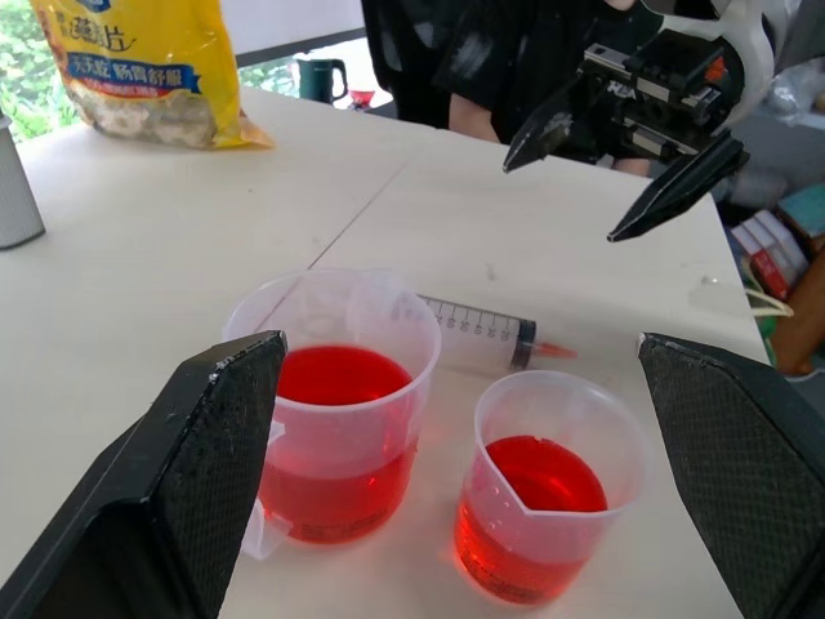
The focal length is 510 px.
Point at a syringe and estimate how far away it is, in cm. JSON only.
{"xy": [482, 341], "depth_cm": 35.3}
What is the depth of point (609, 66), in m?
0.26
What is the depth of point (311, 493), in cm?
21.8
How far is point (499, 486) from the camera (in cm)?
20.0
